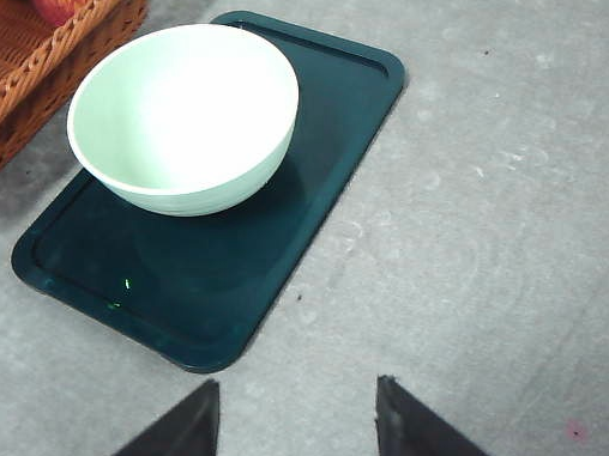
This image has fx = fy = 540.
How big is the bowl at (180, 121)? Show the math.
Physical span ≈ 12.6 cm
Opposite edges: (67, 119), (294, 119)
Span in the image = 294 - 67 = 227 px
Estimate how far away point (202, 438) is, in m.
0.104
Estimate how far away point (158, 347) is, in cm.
29.8
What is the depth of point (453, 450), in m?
0.090
